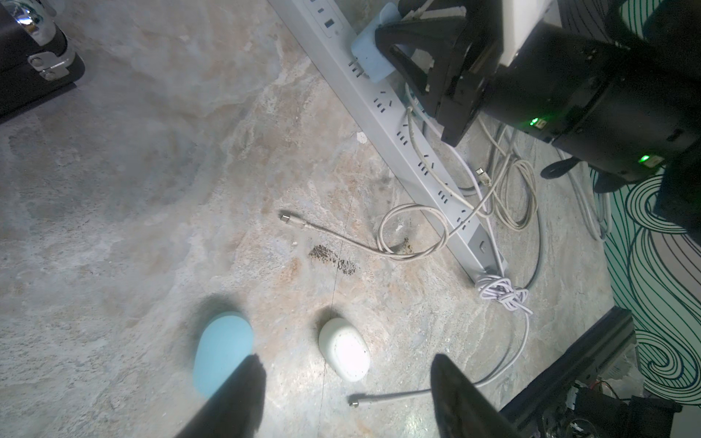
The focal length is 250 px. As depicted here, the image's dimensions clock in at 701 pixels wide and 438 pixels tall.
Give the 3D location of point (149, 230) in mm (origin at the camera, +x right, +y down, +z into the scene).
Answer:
(-170, 9, 204)

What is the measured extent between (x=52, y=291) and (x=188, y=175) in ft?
0.40

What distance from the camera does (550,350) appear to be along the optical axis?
431mm

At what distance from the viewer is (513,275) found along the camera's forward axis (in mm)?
403

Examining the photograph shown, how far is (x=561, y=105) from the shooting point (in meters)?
0.16

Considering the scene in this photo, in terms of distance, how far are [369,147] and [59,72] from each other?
0.26 metres

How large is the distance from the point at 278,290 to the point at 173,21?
0.25 metres

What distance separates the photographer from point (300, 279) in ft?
0.84

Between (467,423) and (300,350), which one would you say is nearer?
(467,423)

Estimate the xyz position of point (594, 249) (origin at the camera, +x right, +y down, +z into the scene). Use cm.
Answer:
(51.1, 6.0, 52.9)

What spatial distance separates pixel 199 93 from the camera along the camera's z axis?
0.23 m

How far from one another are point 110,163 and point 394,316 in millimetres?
311

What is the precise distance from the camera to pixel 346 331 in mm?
247

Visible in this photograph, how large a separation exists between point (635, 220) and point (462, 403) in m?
0.75

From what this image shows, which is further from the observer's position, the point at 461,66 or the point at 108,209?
the point at 108,209

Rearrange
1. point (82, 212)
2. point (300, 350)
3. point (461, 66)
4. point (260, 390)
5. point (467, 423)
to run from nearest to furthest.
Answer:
point (467, 423)
point (260, 390)
point (461, 66)
point (82, 212)
point (300, 350)

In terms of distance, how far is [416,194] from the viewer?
1.036ft

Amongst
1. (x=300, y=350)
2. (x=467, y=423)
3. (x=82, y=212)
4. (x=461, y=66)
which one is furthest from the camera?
(x=300, y=350)

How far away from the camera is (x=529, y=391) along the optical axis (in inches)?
15.52

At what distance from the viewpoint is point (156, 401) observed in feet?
0.64

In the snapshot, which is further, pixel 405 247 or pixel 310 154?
pixel 405 247

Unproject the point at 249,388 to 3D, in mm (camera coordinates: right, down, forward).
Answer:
(-33, 52, 79)

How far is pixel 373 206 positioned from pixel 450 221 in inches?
3.88
